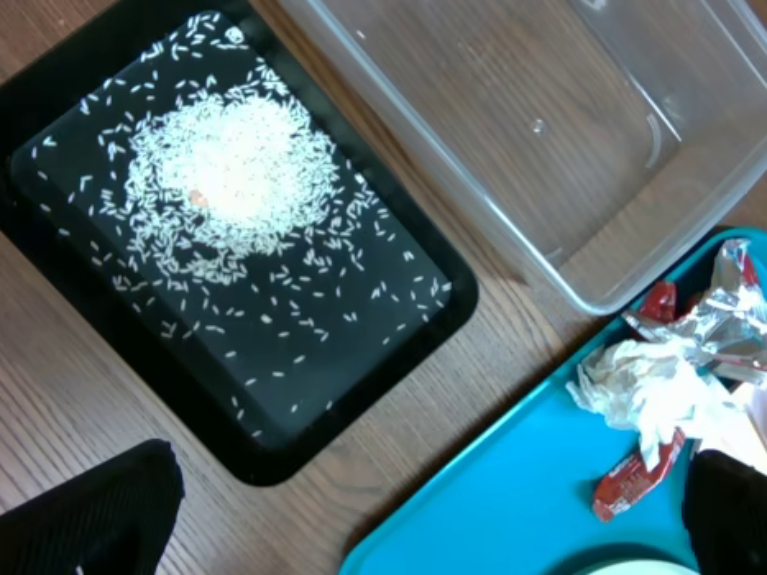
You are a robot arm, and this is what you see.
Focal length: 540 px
Aligning the TCP with the rice at (237, 155) requires a shift to the left.
Measured along the approach axis, the fingertips are short of the rice at (237, 155) by 27.3 centimeters.
